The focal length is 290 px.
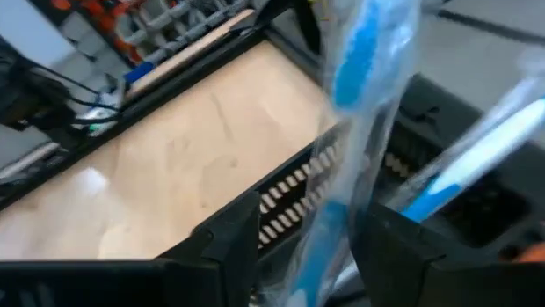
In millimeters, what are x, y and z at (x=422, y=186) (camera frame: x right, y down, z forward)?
(75, 17, 142)

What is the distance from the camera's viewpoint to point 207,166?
319mm

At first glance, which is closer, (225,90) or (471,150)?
(471,150)

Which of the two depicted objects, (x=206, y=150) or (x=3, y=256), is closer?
(x=206, y=150)

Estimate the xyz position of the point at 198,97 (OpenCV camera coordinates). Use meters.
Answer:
(-0.115, -0.087, 0.440)

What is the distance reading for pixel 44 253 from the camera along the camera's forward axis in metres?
0.349

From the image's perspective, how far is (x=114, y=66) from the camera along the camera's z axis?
231.7 cm

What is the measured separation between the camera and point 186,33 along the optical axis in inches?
74.91

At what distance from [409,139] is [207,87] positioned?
1.134 feet

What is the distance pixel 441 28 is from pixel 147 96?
1705 millimetres

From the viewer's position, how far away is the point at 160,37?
6.209 ft

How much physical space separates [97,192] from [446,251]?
0.432 meters

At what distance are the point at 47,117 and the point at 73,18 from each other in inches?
84.72

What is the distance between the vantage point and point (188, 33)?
1904 millimetres

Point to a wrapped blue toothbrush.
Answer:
[365, 54]

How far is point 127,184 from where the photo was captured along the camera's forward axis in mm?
368

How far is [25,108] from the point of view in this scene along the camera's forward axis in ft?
1.343

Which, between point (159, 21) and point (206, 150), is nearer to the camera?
point (206, 150)
